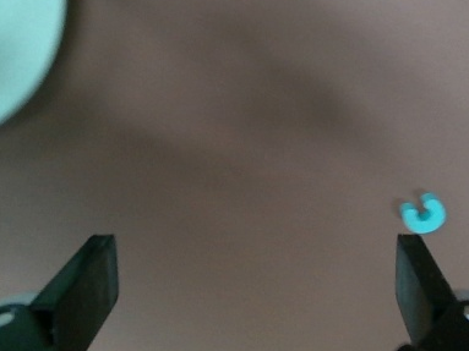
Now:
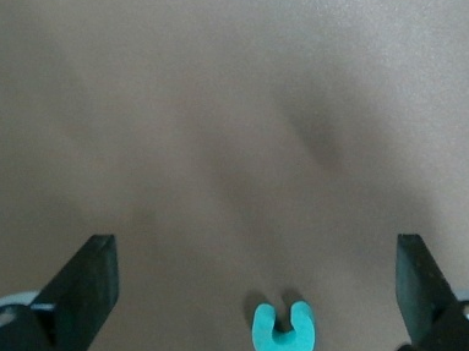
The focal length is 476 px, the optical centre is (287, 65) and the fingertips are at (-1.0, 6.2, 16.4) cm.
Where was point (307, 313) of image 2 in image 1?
[434, 198]
